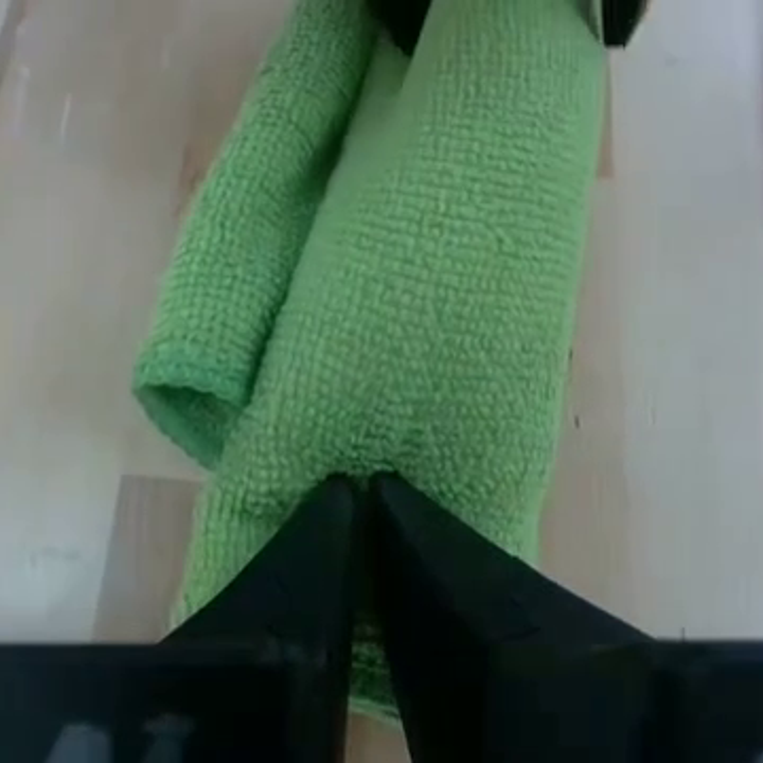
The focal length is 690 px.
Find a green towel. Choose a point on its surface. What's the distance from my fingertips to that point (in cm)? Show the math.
Where the fingertips would meet: at (353, 508), depth ~ 11.0 cm
Green towel: at (357, 348), depth ~ 10.2 cm
Forward = object depth - fingertip depth = 10.2 - 11.0 = -0.8 cm
Right of the fingertips ~ 0.0 cm
Down from the fingertips ~ -2.5 cm
Total distance = sqrt(forward**2 + right**2 + down**2) = sqrt((-0.8)**2 + 0.0**2 + (-2.5)**2) = 2.6 cm
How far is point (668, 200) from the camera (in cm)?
12.1
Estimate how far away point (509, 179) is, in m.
0.107
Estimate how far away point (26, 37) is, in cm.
12.7
